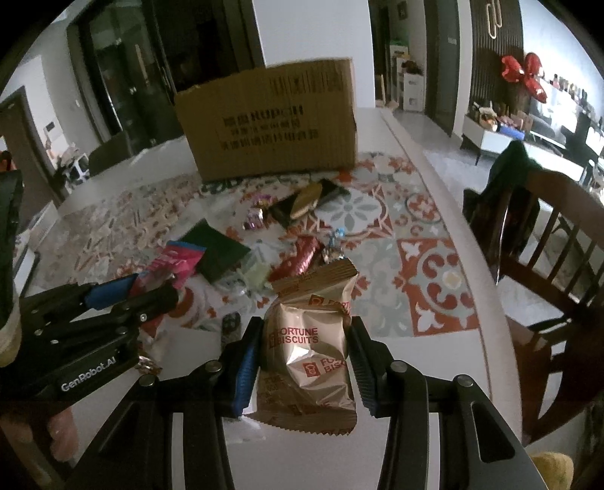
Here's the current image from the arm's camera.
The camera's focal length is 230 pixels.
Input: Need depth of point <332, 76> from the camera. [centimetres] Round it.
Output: That's 20 cm.
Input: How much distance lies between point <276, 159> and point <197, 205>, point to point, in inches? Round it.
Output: The distance is about 5 in.
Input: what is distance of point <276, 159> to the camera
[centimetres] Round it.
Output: Roughly 29 cm.
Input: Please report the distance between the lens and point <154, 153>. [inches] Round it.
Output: I'd estimate 22 in.
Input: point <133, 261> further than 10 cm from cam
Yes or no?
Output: Yes.
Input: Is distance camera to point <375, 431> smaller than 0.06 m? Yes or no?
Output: No.
